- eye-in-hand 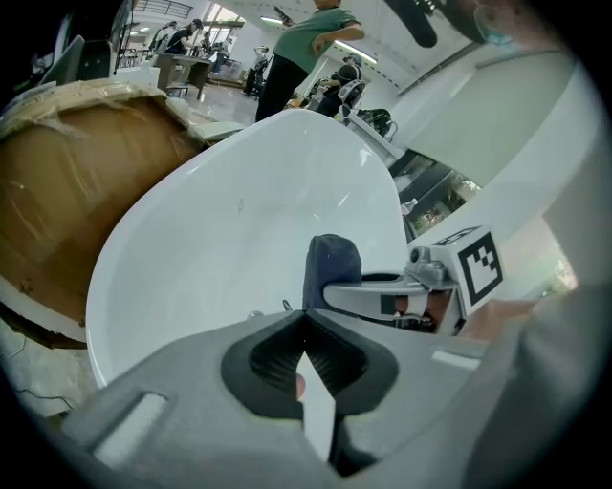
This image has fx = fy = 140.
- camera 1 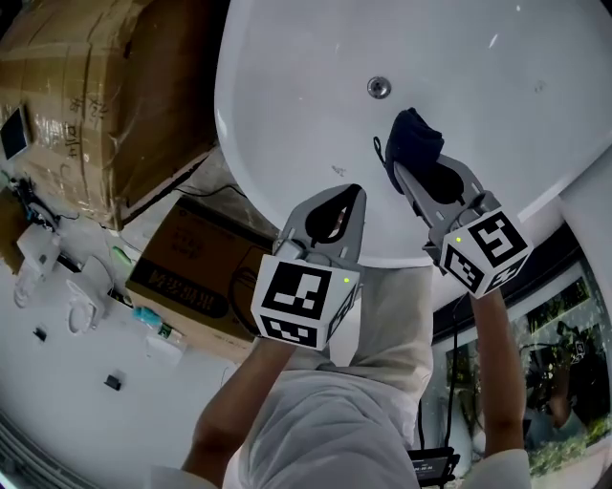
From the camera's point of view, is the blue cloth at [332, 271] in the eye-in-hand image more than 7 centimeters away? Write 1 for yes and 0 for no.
1
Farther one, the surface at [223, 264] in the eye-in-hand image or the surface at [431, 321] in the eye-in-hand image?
I'd go with the surface at [223, 264] in the eye-in-hand image.
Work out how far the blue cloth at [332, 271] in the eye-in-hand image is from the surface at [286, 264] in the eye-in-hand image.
Somewhere around 53.6 centimeters.
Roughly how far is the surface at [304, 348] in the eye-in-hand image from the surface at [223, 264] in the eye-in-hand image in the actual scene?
About 50.9 centimeters, straight-line.
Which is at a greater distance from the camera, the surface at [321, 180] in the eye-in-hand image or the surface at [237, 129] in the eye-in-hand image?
The surface at [321, 180] in the eye-in-hand image lies farther out.
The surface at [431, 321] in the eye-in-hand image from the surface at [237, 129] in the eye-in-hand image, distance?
I'd say 70.6 centimeters.
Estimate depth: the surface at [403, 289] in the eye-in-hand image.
11.2 centimeters from the camera.
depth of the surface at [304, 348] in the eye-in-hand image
Roughly 8.2 centimeters.
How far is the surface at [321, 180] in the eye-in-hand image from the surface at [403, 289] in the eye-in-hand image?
~87.3 centimeters
